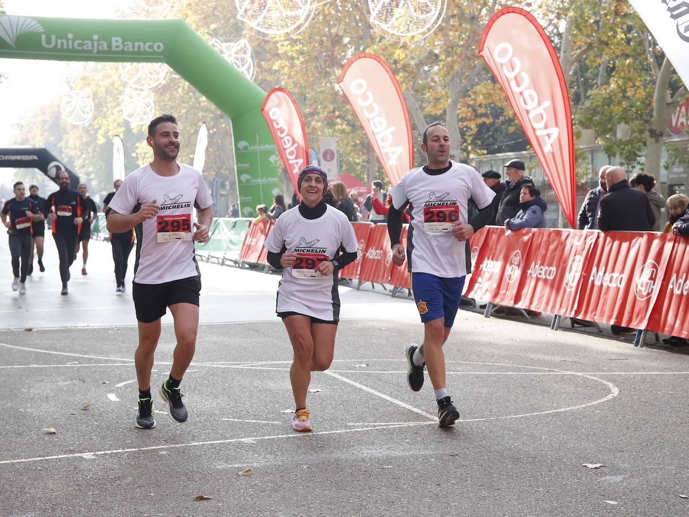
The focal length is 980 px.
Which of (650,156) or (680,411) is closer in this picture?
(680,411)

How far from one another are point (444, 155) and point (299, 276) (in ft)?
4.34

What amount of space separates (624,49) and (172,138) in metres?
23.4

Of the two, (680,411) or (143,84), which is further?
(143,84)

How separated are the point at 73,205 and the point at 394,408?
10.6 metres

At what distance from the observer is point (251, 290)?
692 inches

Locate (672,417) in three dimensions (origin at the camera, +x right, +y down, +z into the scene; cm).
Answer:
(220, 106, 659)

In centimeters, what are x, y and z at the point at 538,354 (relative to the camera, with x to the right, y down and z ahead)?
(189, 93, 959)

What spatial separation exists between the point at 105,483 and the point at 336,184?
1023 cm

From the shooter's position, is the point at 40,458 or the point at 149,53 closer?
the point at 40,458

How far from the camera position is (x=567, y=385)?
7801 millimetres

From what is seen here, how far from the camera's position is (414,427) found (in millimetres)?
6267

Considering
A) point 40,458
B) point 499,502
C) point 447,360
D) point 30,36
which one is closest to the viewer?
point 499,502

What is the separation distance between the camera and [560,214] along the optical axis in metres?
35.2

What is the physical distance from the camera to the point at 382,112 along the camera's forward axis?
17461 millimetres

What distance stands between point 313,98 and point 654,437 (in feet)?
144

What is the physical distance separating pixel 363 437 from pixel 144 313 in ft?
5.21

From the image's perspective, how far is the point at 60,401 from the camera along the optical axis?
716 centimetres

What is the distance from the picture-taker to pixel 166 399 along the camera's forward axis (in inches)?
249

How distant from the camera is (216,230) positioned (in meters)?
28.1

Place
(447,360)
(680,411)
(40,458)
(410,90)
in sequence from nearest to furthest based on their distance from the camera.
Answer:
(40,458)
(680,411)
(447,360)
(410,90)

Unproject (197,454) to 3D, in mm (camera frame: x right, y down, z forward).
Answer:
(-833, 1113, 5550)

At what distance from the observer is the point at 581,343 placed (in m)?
10.4
